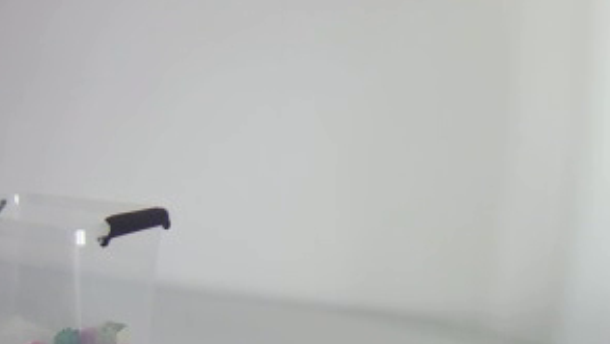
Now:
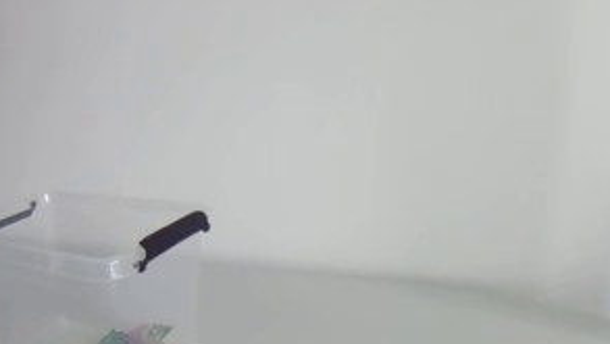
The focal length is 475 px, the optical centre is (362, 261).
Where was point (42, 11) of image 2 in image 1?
[26, 32]
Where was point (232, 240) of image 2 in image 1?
[184, 264]
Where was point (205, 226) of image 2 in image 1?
[165, 223]
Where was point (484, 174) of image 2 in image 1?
[431, 205]
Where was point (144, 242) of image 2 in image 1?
[110, 220]
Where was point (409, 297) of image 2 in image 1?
[358, 322]
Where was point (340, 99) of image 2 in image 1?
[297, 131]
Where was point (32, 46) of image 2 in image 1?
[12, 66]
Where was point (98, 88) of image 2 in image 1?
[71, 111]
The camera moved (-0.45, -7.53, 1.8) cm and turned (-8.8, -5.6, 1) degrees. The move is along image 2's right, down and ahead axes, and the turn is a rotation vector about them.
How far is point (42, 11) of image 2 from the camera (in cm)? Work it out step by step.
Match in image 1: (26, 32)
Lens distortion: too large to triangulate
Depth ≈ 66.1 cm
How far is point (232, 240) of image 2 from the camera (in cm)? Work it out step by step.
Match in image 1: (184, 264)
Lens distortion: too large to triangulate
Depth ≈ 80.5 cm
